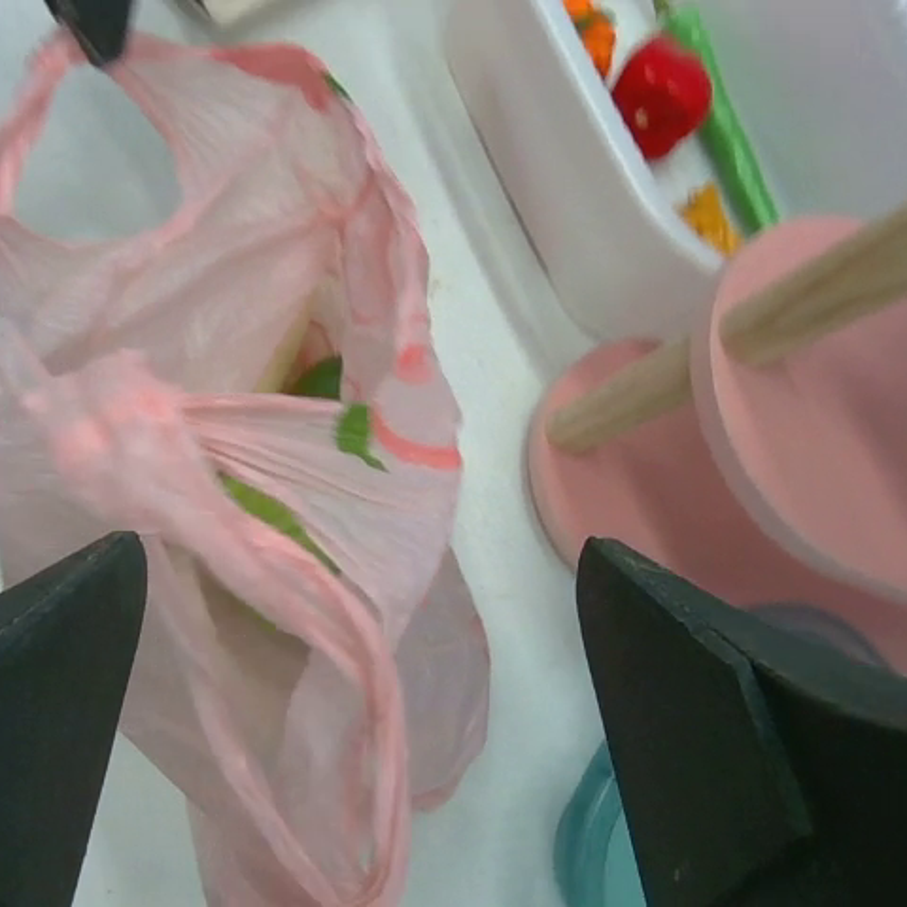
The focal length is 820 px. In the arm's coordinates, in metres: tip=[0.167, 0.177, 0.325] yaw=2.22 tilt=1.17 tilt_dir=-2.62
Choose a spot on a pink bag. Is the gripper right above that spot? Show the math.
Pink bag: pixel (378, 666)
Going straight down, the gripper lands at: (303, 585)
Gap right in the image ≈ 0.019 m
Gap up in the image ≈ -0.018 m
Image right, in the arm's axes = (cos(yaw), sin(yaw)) = (cos(2.22), sin(2.22)) = (-0.605, 0.797)
Image up, in the arm's axes = (-sin(yaw), cos(yaw)) = (-0.797, -0.605)
Move = gap right × image right + gap up × image up = 0.019 × (-0.605, 0.797) + (-0.018) × (-0.797, -0.605) = (0.003, 0.026) m
Target = tip + move = (0.167, 0.177) + (0.003, 0.026) = (0.170, 0.203) m
Distance to move = √(0.003² + 0.026²) = 0.026 m
Lined up (within 0.02 m)? 0.026 ≥ 0.02, so no
